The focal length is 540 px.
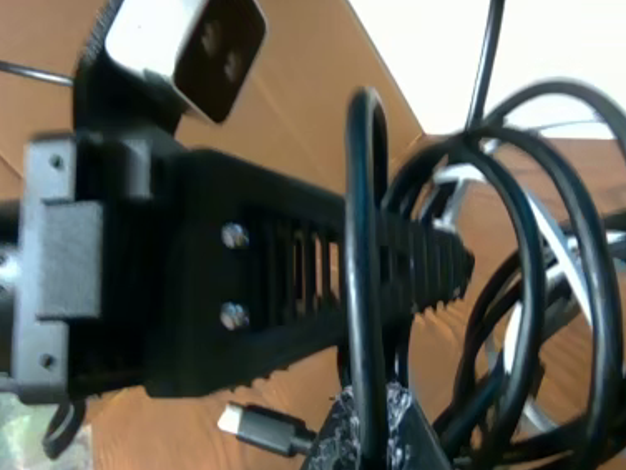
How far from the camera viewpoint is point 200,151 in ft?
0.477

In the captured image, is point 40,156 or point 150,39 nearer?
point 40,156

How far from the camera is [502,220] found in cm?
67.1

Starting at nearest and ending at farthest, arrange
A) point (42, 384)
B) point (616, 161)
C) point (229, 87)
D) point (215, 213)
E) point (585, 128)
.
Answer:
point (42, 384)
point (215, 213)
point (229, 87)
point (616, 161)
point (585, 128)

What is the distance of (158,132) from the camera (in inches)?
5.70

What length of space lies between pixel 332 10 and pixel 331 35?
0.138ft

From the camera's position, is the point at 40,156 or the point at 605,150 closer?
the point at 40,156

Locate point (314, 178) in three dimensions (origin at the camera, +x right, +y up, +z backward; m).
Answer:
(0.006, 0.103, -0.998)

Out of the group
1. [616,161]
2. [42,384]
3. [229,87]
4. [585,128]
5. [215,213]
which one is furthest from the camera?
[585,128]

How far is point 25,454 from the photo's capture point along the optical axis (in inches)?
36.53

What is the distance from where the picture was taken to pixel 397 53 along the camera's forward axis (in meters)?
0.960

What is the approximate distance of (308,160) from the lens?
98.9 centimetres

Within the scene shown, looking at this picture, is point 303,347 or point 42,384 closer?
point 42,384

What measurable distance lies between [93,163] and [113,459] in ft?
2.532

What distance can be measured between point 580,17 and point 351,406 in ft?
2.099

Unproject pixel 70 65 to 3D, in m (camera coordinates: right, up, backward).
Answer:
(-0.356, 0.251, -0.840)

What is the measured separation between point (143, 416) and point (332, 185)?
1.654ft

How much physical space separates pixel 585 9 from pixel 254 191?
0.580 metres

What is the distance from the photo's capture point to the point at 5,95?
818 millimetres

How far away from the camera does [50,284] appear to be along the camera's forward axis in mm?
124

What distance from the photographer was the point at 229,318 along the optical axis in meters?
0.142

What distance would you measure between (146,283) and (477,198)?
0.674 metres

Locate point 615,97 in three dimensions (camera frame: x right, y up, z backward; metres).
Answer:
(0.359, 0.164, -0.610)
